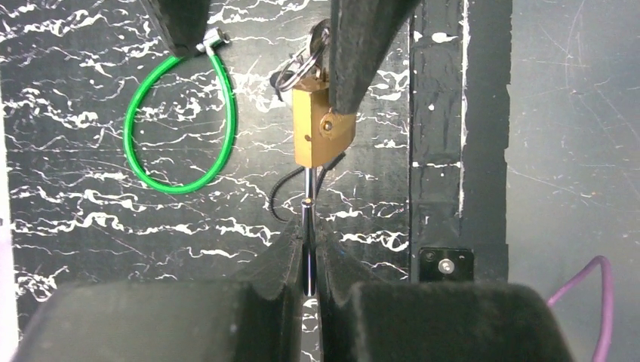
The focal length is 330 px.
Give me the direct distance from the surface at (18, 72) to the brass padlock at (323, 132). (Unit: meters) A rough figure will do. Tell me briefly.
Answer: Just about 0.72 metres.
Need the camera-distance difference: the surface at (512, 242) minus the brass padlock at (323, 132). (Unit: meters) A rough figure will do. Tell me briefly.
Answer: Just about 0.32 metres.
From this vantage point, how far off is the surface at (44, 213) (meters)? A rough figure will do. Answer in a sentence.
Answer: The depth is 0.57 metres.
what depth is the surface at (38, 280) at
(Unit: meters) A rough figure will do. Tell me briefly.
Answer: Maybe 0.59 metres.
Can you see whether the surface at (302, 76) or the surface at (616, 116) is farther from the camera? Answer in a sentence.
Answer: The surface at (616, 116) is the farther one.
